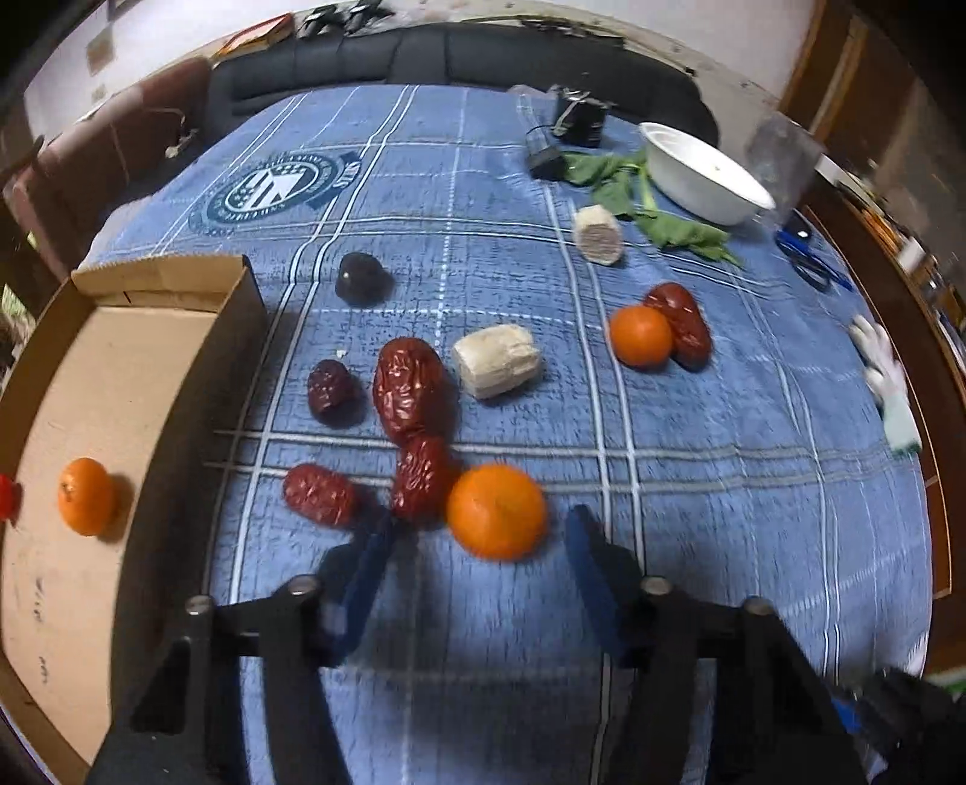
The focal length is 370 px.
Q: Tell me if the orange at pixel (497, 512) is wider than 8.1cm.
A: No.
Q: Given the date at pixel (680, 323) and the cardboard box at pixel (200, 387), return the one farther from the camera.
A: date
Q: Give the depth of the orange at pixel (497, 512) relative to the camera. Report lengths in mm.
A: 109
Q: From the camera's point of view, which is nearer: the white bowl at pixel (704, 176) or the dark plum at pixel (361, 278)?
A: dark plum
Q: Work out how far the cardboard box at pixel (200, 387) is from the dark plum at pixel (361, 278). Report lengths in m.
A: 0.089
